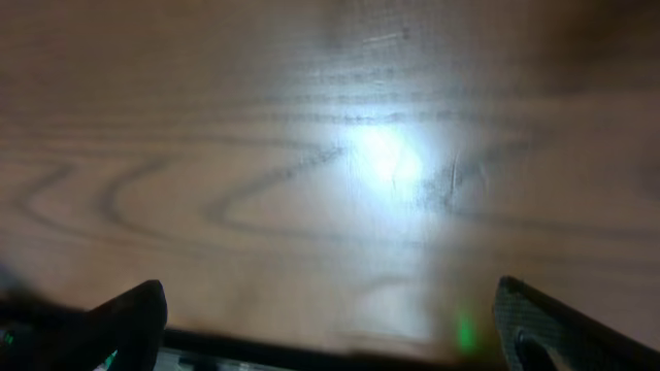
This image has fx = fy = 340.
Prompt: What's the depth of point (416,166) in this frame?
Response: 0.160 m

Prompt: delta depth point (162,262) vs point (304,18)?
Response: 0.137 m

Prompt: Estimate the distance that separates point (416,166) and point (304,18).
Response: 0.082 m

Prompt: Report the depth value at point (154,48).
Response: 0.159 m

